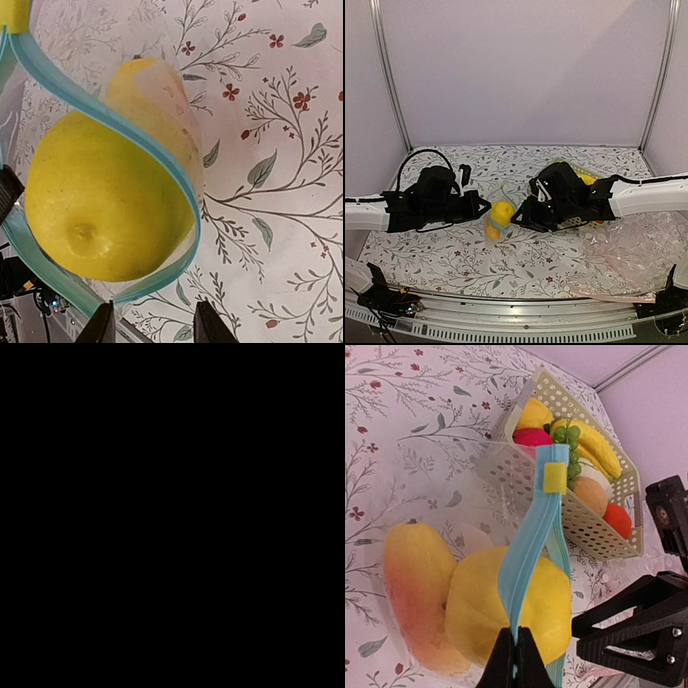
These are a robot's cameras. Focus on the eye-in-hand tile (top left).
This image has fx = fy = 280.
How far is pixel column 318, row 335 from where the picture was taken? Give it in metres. 0.161 m.
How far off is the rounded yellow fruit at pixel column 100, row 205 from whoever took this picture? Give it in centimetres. That's 8.7 cm.
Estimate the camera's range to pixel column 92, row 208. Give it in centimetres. Somewhere near 8.7 cm.
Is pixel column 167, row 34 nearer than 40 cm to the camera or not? yes
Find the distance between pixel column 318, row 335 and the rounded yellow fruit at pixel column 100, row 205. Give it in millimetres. It comes to 187 mm.
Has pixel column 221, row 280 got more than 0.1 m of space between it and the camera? yes
